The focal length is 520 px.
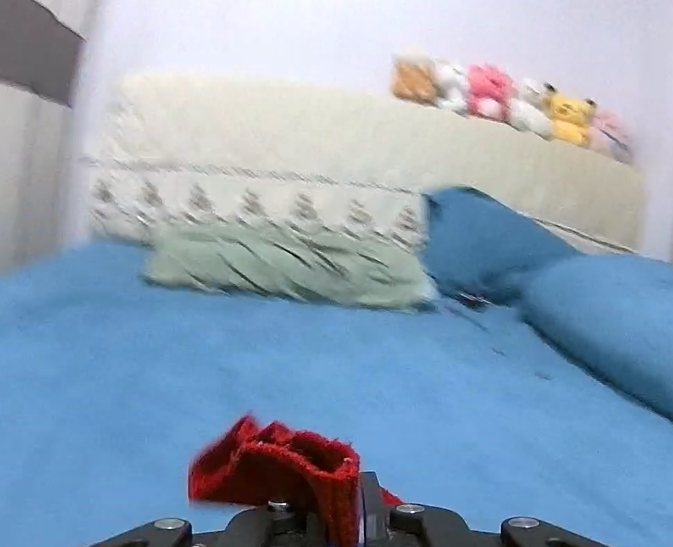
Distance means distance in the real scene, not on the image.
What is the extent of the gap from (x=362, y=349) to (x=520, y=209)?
922mm

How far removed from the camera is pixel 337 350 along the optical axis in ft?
2.540

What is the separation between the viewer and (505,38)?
1574mm

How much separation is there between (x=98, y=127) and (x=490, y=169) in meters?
1.258

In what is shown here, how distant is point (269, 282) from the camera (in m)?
1.097

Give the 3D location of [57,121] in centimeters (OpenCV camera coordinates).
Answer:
(-86.9, -51.8, 143.4)

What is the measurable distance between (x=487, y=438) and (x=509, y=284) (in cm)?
83.5

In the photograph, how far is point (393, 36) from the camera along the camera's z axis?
1.565m

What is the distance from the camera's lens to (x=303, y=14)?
1.555 metres

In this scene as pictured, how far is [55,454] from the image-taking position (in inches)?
14.34

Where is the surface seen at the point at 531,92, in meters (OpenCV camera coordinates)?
(0.635, -0.630, 1.581)

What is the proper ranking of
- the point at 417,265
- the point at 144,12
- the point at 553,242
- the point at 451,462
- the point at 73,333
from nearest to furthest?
1. the point at 451,462
2. the point at 73,333
3. the point at 417,265
4. the point at 553,242
5. the point at 144,12

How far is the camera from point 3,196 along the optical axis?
1.181m

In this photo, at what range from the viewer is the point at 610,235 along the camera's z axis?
1512 mm

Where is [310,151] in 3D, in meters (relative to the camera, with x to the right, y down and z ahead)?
(-0.075, -0.358, 1.495)

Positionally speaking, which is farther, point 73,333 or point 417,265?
point 417,265

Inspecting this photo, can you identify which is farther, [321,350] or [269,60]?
[269,60]

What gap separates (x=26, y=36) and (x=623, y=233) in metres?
1.856

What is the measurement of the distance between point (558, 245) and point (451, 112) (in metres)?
0.516

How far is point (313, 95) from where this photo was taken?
4.971 ft

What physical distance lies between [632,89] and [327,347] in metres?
1.574

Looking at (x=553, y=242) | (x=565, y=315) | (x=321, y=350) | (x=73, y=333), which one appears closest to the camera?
(x=73, y=333)

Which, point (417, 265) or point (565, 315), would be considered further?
point (417, 265)
